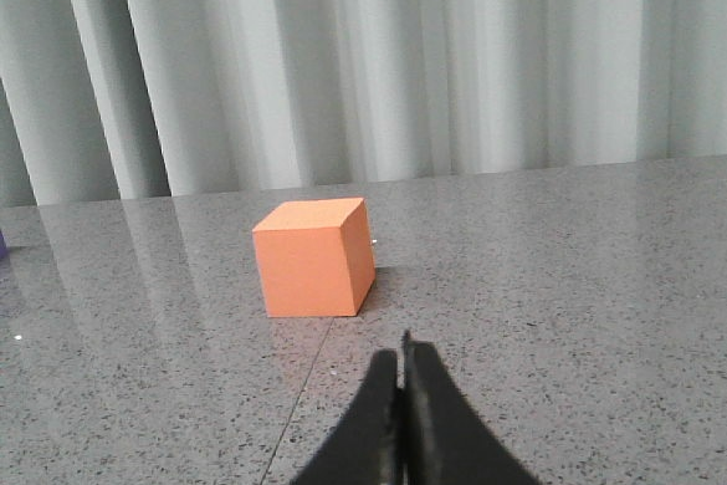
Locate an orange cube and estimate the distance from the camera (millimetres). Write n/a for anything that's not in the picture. (313,258), 386 millimetres
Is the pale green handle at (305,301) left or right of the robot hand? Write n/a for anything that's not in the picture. n/a
